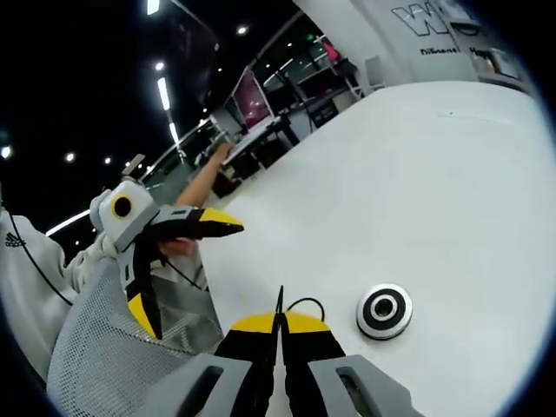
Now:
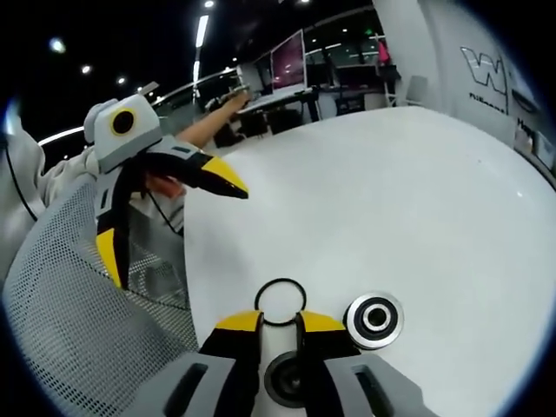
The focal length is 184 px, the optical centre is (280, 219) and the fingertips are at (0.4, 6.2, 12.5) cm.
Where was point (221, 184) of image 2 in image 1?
[219, 227]
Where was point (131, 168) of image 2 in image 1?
[142, 241]
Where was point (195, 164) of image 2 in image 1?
[194, 219]
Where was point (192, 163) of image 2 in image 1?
[191, 220]
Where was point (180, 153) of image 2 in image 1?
[179, 215]
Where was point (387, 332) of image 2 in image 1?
[396, 320]
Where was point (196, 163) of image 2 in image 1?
[195, 218]
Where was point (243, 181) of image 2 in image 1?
[237, 217]
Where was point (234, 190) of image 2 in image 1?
[231, 227]
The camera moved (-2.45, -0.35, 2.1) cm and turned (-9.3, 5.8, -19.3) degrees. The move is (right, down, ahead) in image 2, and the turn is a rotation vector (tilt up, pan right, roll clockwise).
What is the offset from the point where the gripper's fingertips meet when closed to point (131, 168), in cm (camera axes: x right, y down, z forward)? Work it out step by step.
In image 1: (142, 241)
Lens distortion: too large to triangulate
Depth ≈ 14.5 cm
Right of the camera ≈ -16.1 cm
Down from the camera ≈ -5.6 cm
Offset = (right, down, depth) − fingertips = (-16.1, -5.6, 14.5) − (0.4, 6.2, 12.5) = (-16.5, -11.8, 2.0) cm
Between the fingers? no
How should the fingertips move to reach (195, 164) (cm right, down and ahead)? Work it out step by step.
In image 1: (194, 219)
Lens distortion: too large to triangulate
Depth ≈ 14.3 cm
Right of the camera ≈ -7.4 cm
Down from the camera ≈ -4.8 cm
Offset = (right, down, depth) − fingertips = (-7.4, -4.8, 14.3) − (0.4, 6.2, 12.5) = (-7.8, -11.0, 1.8) cm
Between the fingers? no
